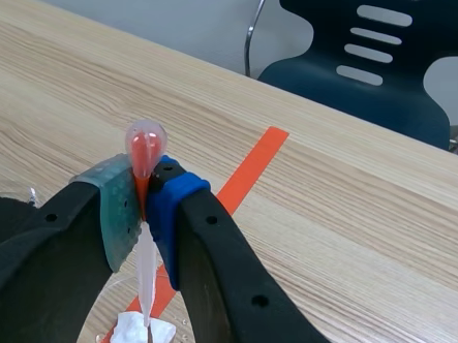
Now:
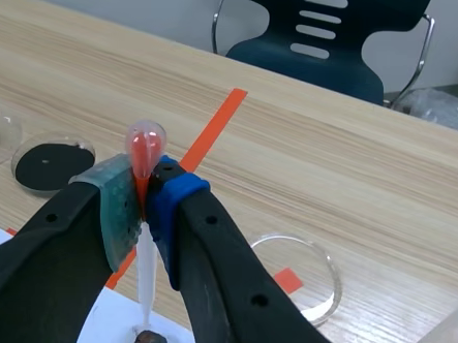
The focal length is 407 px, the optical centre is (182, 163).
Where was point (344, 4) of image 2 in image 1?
[408, 22]
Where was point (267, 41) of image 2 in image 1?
[308, 62]
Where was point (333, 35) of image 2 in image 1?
[390, 58]
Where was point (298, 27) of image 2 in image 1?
[347, 47]
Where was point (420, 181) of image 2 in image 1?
out of view
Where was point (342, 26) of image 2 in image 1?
[402, 48]
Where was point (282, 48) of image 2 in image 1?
[326, 70]
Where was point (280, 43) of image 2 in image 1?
[324, 65]
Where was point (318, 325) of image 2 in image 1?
out of view
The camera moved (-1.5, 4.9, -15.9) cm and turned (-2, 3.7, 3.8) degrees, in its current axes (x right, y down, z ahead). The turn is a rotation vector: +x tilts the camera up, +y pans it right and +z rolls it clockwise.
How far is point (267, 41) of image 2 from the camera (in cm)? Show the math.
Same point in image 1: (308, 62)
Lens distortion: small
Corrected for the turn = (308, 62) rotated by (2, -3.7, -3.8) degrees = (273, 41)
Disparity in x = 273 − 267 = 6 px, too small to triangulate
Depth by eye ≈ 115.7 cm
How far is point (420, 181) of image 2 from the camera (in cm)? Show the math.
Same point in image 1: out of view, so can't triangulate
Depth by eye ≈ 45.5 cm
